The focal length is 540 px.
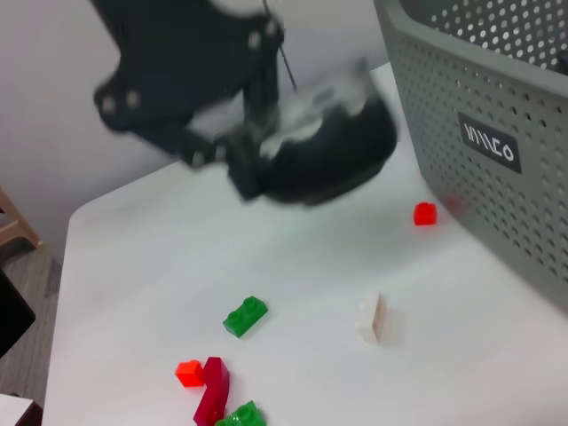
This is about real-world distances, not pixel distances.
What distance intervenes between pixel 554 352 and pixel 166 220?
39.4cm

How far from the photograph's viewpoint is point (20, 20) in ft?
1.89

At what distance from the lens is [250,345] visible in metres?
0.38

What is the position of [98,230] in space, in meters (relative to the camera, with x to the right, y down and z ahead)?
(-0.215, 0.016, 0.607)

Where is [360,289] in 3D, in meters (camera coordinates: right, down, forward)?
(0.052, 0.053, 0.388)

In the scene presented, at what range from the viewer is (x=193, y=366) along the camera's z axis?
366 millimetres

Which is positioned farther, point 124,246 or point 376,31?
point 376,31

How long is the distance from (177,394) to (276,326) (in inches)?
3.21

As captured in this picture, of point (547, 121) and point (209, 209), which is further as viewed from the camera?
point (209, 209)

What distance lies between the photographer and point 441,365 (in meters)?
0.32

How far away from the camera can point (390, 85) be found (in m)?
0.64

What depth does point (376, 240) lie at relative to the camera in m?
0.42

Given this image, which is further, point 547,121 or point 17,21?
point 17,21

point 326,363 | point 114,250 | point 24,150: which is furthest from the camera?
point 24,150

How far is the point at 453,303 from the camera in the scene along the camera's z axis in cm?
34.9

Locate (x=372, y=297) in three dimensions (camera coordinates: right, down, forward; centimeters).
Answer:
(5.5, 5.4, 35.7)

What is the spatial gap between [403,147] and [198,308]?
0.25 meters

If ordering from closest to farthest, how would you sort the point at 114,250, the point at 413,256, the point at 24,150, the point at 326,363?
the point at 326,363 → the point at 413,256 → the point at 114,250 → the point at 24,150

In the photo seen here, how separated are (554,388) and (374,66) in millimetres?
520

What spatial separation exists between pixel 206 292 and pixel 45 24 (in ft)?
1.18

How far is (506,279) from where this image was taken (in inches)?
13.74

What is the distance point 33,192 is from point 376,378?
52.9 cm

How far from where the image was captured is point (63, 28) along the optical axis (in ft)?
1.94
